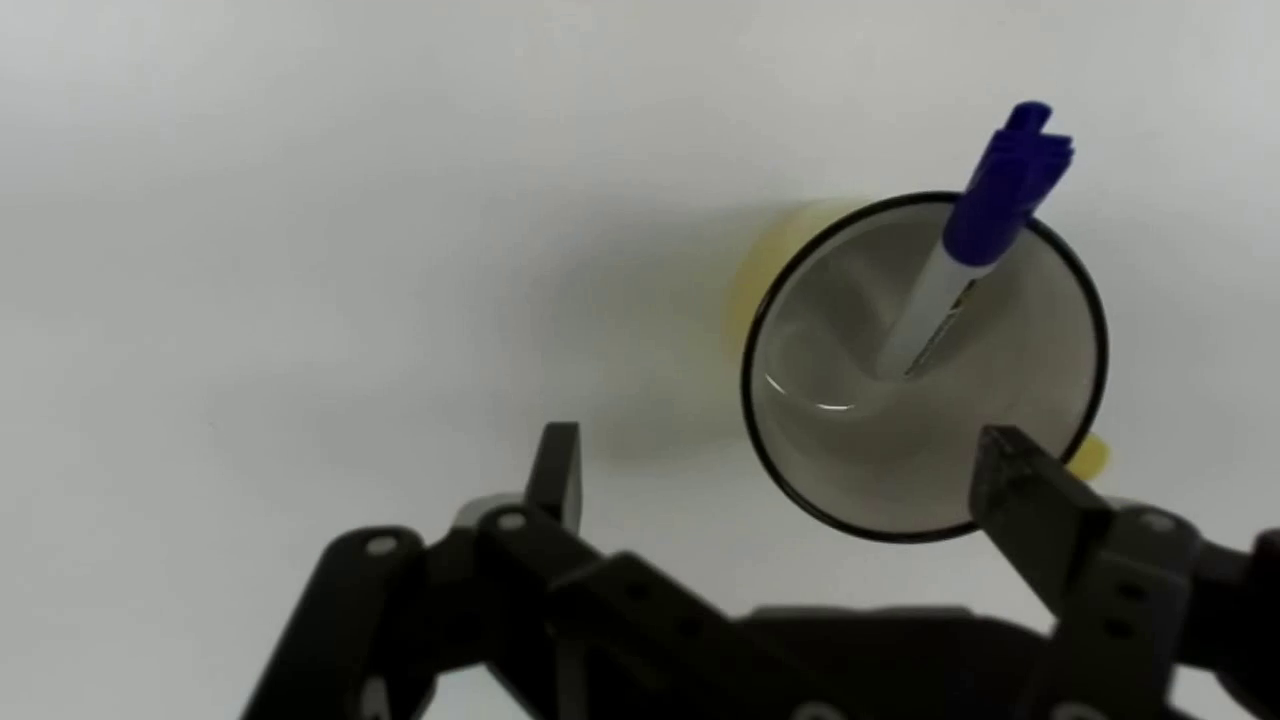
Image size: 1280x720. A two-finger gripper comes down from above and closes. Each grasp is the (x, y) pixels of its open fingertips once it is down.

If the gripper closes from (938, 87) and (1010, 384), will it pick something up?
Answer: Yes

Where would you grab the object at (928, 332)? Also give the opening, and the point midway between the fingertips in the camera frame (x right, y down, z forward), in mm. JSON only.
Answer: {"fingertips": [[729, 264], [791, 314]], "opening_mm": 26, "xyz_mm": [37, -24, 233]}

